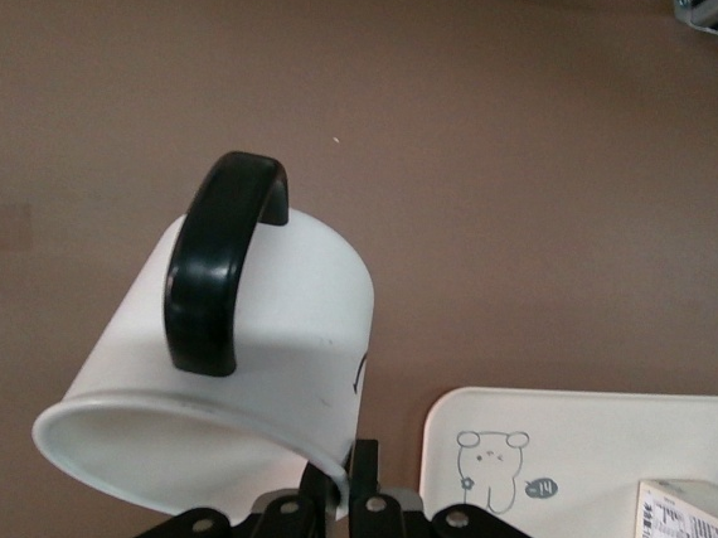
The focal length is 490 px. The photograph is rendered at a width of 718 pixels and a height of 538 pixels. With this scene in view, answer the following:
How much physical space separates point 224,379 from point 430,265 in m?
0.259

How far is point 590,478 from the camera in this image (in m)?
0.375

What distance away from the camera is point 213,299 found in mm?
107

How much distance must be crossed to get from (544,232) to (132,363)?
13.16 inches

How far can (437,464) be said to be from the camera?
0.351 m

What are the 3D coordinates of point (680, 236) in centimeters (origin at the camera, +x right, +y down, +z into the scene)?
(27.6, -2.8, 40.7)

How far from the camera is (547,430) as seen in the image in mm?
370

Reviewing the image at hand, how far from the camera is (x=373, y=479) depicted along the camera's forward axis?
13.3 centimetres

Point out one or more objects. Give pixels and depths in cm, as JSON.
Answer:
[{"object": "tray", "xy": [650, 436], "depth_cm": 38.8}, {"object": "cup", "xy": [272, 342], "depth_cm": 13.0}]

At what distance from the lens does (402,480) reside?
348 mm

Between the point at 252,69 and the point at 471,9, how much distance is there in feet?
0.583

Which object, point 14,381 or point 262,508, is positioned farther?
point 14,381

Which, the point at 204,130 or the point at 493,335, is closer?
the point at 204,130

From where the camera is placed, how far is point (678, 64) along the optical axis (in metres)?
0.415

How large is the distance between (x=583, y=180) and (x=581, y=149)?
26 mm

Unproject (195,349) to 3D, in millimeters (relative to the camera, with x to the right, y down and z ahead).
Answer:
(-37, 18, 111)

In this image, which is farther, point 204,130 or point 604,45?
point 604,45

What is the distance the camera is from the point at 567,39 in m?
0.396
